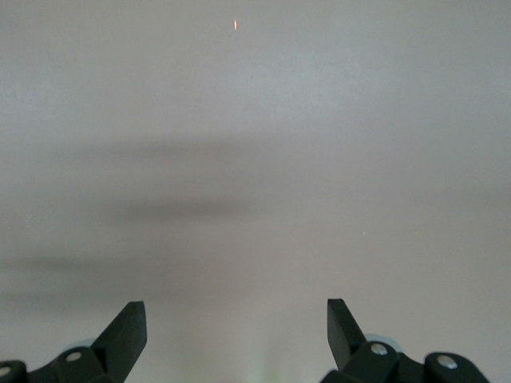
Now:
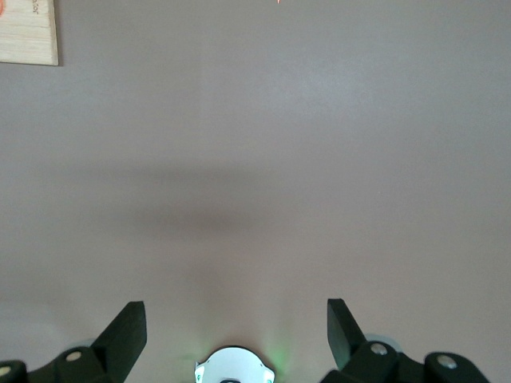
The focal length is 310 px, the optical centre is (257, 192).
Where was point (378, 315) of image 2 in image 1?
hidden
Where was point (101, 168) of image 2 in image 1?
[44, 227]
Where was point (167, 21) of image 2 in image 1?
[104, 56]
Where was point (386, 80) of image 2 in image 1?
[365, 110]
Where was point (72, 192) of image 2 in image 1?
[12, 256]
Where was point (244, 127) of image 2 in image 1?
[207, 171]
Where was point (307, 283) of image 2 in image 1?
[291, 333]
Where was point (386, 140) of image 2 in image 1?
[367, 177]
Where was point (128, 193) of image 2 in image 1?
[79, 253]
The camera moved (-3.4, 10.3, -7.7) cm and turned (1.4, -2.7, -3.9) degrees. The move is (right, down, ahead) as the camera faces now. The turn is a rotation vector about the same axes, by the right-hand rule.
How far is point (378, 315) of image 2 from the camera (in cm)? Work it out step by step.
Match in image 1: hidden, so can't triangulate
Estimated depth ≈ 69.5 cm
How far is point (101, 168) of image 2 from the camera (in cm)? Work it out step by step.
Match in image 1: (44, 227)
Lens distortion: small
Corrected for the turn = (44, 227) rotated by (-1.4, 2.7, 3.9) degrees = (62, 220)
Shift in y = 220 - 168 = 52 px
Pixels from centre = 220 - 192 = 28 px
Depth = (focal length * move down - pixels from centre * move ahead) / shift = (310 * 10.3 - 28 * (-7.7)) / 52 = (3193 - (-215.6)) / 52 = 3408.6 / 52 = 65.5 cm
